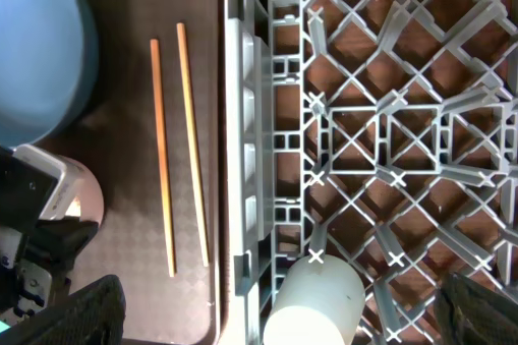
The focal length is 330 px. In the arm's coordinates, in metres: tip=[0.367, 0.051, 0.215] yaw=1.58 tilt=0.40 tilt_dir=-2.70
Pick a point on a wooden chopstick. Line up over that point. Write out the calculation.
Wooden chopstick: at (192, 140)
Going straight down, the gripper lands at: (316, 203)
Offset right in the picture ≈ -0.121 m
Offset up in the picture ≈ 0.059 m
Picture right, in the arm's axes = (cos(yaw), sin(yaw)) = (cos(1.58), sin(1.58)) = (-0.009, 1.000)
Picture up, in the arm's axes = (-sin(yaw), cos(yaw)) = (-1.000, -0.009)
Move = offset right * picture right + offset up * picture up = -0.121 * (-0.009, 1.000) + 0.059 * (-1.000, -0.009) = (-0.058, -0.122) m
Target = tip + move = (0.367, 0.051) + (-0.058, -0.122) = (0.309, -0.071) m
Distance to move = sqrt((-0.058)^2 + (-0.122)^2) = 0.135 m
Already lined up (within 0.02 m)? 0.135 >= 0.02, so no
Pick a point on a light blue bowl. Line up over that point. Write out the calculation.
Light blue bowl: at (25, 54)
Going straight down, the gripper lands at: (316, 203)
Offset right in the picture ≈ -0.310 m
Offset up in the picture ≈ 0.153 m
Picture right, in the arm's axes = (cos(yaw), sin(yaw)) = (cos(1.58), sin(1.58)) = (-0.009, 1.000)
Picture up, in the arm's axes = (-sin(yaw), cos(yaw)) = (-1.000, -0.009)
Move = offset right * picture right + offset up * picture up = -0.310 * (-0.009, 1.000) + 0.153 * (-1.000, -0.009) = (-0.150, -0.311) m
Target = tip + move = (0.367, 0.051) + (-0.150, -0.311) = (0.217, -0.260) m
Distance to move = sqrt((-0.150)^2 + (-0.311)^2) = 0.345 m
Already lined up (within 0.02 m)? 0.345 >= 0.02, so no
